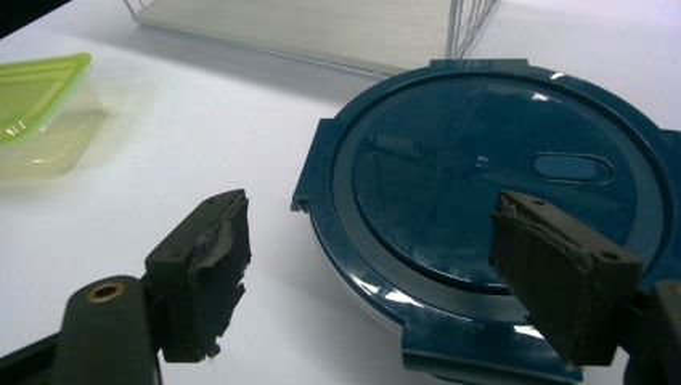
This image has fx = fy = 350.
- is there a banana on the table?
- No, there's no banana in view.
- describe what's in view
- A gripper's two dark jaws are over a white surface with a big round lidded container, part of a smaller container at the left edge, and a wire-sided rack or basket at the back.
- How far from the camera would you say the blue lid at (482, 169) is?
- 148 mm.
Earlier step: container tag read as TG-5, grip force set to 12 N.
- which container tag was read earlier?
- TG-5
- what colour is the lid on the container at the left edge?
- It's light green.
